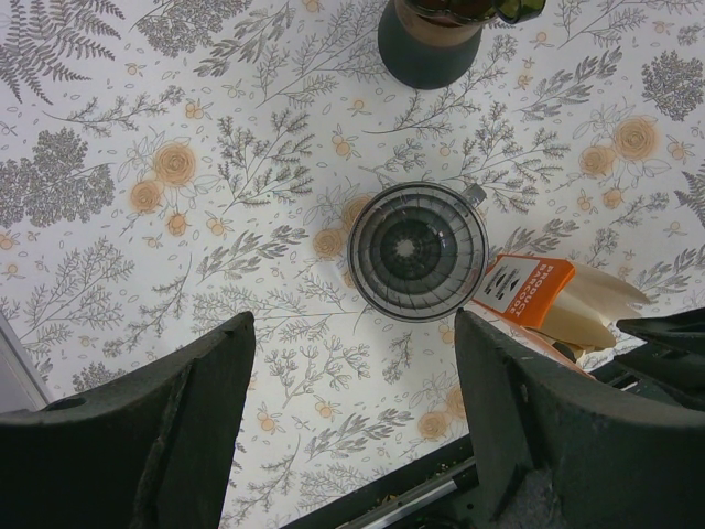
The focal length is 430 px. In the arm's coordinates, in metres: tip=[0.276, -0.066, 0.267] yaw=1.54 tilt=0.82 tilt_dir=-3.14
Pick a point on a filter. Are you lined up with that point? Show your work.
Filter: pixel (416, 243)
Where the gripper would land if it went straight down: (363, 281)
Offset right in the image ≈ 0.047 m
Offset up in the image ≈ 0.029 m
Image right, in the arm's axes = (cos(yaw), sin(yaw)) = (cos(1.54), sin(1.54)) = (0.031, 1.000)
Image up, in the arm's axes = (-sin(yaw), cos(yaw)) = (-1.000, 0.031)
Move = offset right * image right + offset up * image up = 0.047 * (0.031, 1.000) + 0.029 * (-1.000, 0.031) = (-0.028, 0.048) m
Target = tip + move = (0.276, -0.066) + (-0.028, 0.048) = (0.248, -0.018) m
Length of the move = sqrt((-0.028)^2 + 0.048^2) = 0.056 m
Lined up (within 0.02 m)? 0.056 >= 0.02, so no
